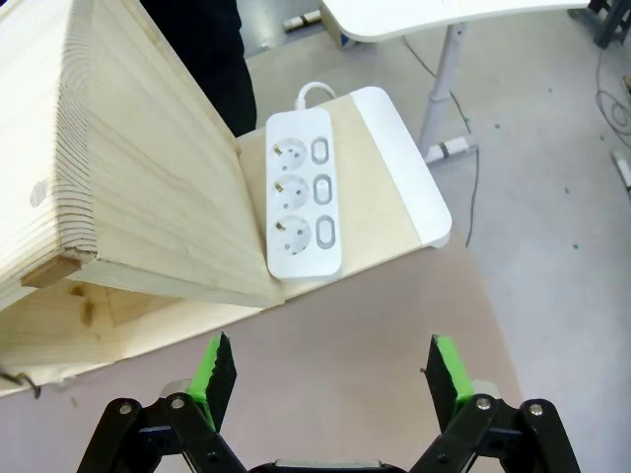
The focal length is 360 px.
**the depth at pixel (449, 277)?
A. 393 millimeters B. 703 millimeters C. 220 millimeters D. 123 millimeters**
A.

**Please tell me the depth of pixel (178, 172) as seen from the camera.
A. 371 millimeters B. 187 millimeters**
B.

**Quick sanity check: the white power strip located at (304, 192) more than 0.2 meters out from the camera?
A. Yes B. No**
A.

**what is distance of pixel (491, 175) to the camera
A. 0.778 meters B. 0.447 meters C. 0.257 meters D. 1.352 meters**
D.

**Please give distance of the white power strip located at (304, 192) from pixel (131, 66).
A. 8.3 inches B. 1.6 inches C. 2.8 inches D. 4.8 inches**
A.

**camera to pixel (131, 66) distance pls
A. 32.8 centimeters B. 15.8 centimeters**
B.

